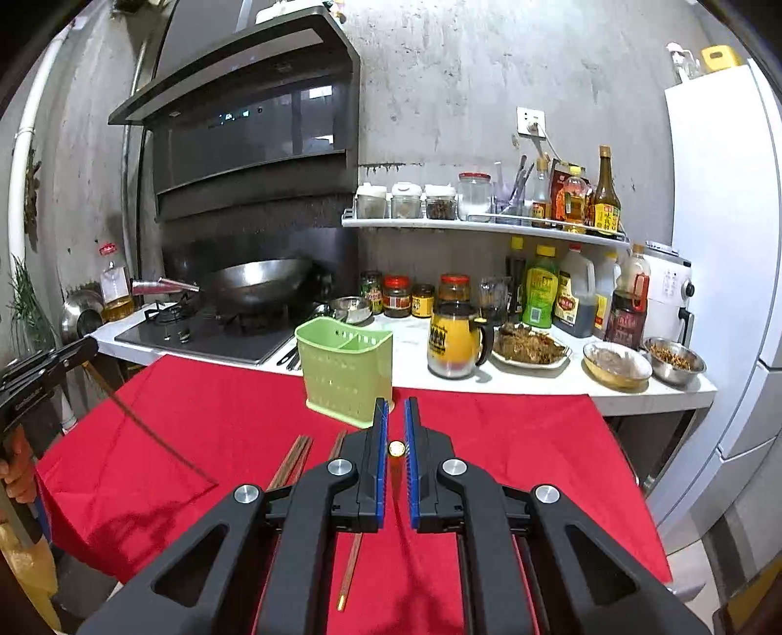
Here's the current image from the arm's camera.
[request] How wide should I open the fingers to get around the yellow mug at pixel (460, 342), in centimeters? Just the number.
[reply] 12.2
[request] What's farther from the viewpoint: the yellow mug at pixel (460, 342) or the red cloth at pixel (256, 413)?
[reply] yellow mug
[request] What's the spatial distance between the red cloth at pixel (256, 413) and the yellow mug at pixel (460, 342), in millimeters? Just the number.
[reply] 378
